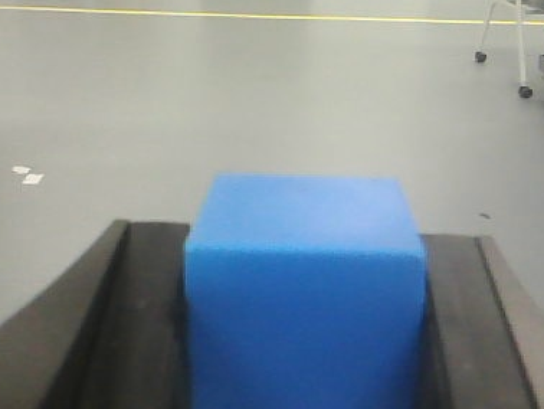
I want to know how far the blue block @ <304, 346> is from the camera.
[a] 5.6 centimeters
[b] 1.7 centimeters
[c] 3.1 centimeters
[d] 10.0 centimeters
[d]
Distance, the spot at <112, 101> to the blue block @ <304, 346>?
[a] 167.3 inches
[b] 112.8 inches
[b]
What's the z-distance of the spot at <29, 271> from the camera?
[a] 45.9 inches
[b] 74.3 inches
[b]
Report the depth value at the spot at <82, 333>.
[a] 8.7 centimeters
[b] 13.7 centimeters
[a]
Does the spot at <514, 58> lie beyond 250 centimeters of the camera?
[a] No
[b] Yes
[b]
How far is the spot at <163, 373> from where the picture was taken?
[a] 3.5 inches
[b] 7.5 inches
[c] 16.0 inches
[a]
